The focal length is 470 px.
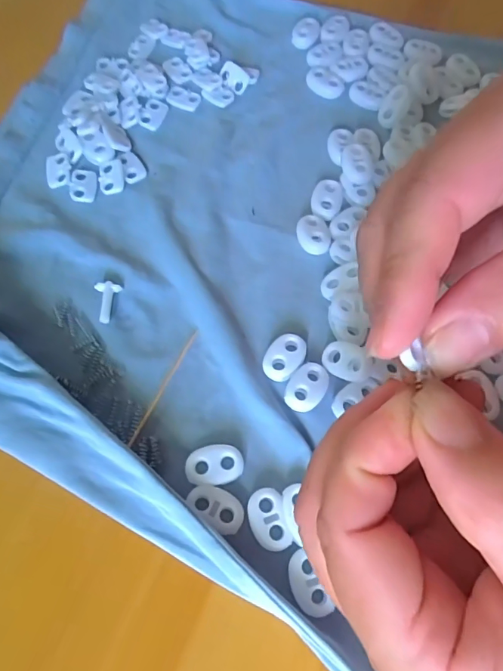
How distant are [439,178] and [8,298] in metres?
0.183

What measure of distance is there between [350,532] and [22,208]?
0.207m

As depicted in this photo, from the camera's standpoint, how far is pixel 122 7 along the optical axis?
11.25 inches

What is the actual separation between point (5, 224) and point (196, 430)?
135mm

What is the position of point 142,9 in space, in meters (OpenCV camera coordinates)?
(-0.066, -0.198, 0.285)

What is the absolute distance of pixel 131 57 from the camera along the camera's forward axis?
0.270m

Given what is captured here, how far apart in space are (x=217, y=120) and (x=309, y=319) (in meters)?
0.125

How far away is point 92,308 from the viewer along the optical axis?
20.9 centimetres

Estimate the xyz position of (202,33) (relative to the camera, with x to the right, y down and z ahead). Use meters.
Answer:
(-0.029, -0.177, 0.275)

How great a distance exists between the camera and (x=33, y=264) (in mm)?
216

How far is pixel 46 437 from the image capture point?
7.20 inches

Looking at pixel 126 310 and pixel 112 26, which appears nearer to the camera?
pixel 126 310

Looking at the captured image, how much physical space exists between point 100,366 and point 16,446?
0.044 meters

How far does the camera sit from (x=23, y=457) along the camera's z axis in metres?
0.181

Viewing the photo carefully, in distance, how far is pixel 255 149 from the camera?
24.5cm

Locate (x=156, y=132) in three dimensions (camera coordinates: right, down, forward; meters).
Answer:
(-0.051, -0.108, 0.250)

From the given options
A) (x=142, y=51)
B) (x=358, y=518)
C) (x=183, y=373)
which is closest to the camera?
(x=358, y=518)

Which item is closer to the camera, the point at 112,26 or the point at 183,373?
the point at 183,373

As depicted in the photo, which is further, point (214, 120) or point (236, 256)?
point (214, 120)

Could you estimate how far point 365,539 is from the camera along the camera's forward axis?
10.9 cm

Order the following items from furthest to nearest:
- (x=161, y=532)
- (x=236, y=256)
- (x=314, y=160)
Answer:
(x=314, y=160) → (x=236, y=256) → (x=161, y=532)

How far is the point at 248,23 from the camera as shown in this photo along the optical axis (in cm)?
28.5
